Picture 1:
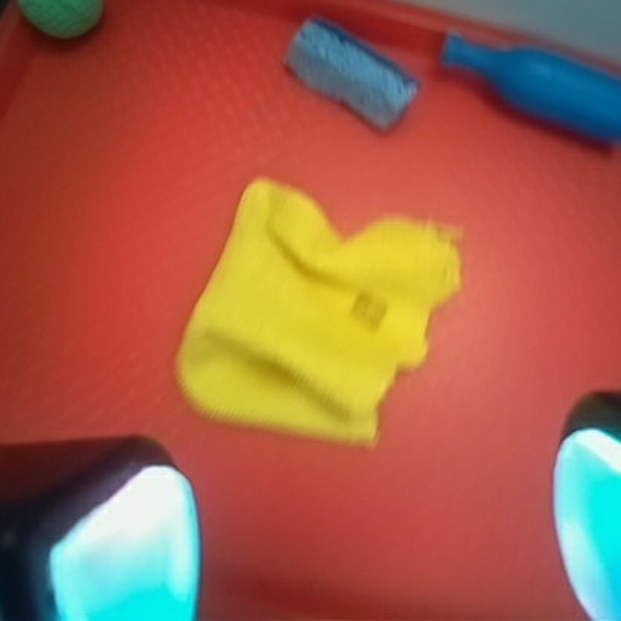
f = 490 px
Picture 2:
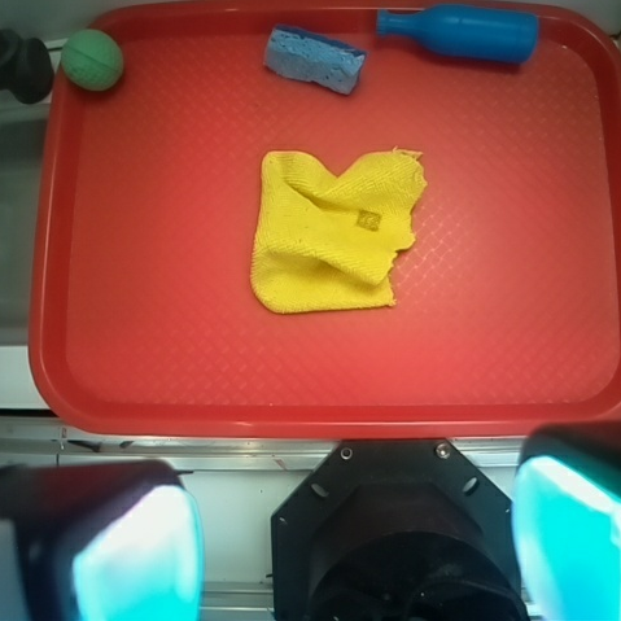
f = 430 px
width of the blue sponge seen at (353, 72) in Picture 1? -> 1.3 in
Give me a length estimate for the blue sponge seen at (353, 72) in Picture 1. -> 2.8 in
